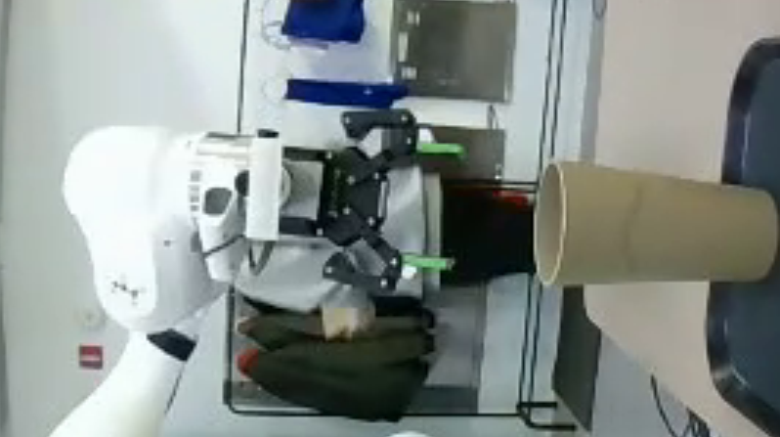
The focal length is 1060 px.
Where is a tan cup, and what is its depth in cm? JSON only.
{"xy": [605, 224], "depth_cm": 67.9}
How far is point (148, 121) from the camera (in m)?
4.174
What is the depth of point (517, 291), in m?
4.474
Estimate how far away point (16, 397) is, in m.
4.313
